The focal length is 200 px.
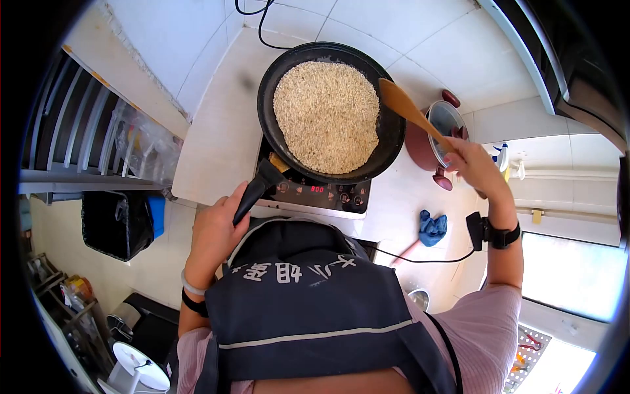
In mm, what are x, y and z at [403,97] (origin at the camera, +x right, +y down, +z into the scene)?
(157, -214, 352)

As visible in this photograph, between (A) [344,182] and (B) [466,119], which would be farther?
(B) [466,119]

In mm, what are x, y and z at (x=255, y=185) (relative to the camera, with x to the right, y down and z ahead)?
(-117, -29, 319)

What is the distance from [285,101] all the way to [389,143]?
25.3cm

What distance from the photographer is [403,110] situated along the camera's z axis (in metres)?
0.375

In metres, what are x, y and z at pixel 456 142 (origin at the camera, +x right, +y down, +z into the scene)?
(0.220, -0.102, 0.279)

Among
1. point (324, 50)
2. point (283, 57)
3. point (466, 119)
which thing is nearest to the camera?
point (283, 57)

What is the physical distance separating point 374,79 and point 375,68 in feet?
0.111

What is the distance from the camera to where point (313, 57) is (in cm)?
37.8

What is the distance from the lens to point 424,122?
0.339m

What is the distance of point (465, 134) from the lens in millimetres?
484

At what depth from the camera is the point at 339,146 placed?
42.1 cm

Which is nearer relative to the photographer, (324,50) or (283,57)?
(283,57)

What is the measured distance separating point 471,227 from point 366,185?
0.286m

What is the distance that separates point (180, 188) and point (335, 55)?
19.69 inches

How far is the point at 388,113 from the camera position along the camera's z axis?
1.493ft

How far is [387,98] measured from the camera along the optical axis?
0.407m

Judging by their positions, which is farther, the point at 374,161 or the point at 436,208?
the point at 436,208

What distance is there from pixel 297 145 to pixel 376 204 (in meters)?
0.316

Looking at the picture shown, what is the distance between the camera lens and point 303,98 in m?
0.410

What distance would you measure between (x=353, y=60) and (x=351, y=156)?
250mm

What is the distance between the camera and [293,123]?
16.29 inches

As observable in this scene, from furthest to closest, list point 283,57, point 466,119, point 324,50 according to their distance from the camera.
point 466,119 → point 324,50 → point 283,57
